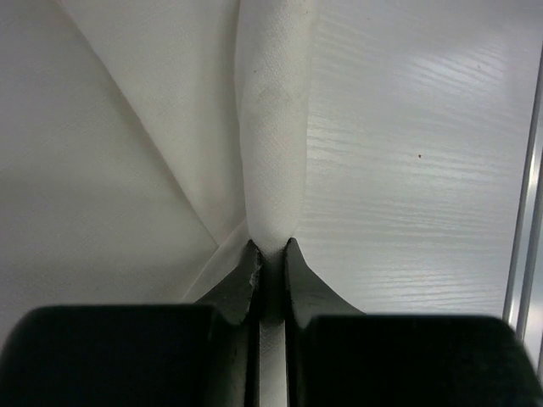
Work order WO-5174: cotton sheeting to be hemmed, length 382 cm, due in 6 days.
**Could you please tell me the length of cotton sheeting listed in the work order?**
382 cm

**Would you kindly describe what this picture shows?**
A black two-fingered gripper is pinching a fold of cream-coloured fabric above a pale, faintly wood-grained surface, with a shiny metallic strip along the right side.

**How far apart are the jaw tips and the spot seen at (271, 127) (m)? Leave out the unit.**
0.052

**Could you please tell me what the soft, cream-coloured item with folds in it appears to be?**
A piece of folded fabric

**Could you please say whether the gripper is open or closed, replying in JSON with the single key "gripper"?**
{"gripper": "closed"}

